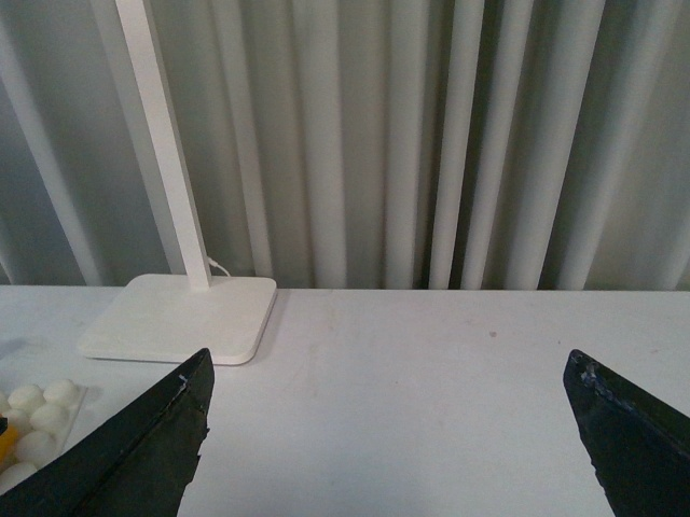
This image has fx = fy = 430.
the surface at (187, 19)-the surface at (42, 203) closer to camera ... the surface at (187, 19)
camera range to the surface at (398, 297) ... 59.0 cm
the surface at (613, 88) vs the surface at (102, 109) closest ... the surface at (613, 88)
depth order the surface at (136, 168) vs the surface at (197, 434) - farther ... the surface at (136, 168)
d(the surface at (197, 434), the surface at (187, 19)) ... 54.2 cm
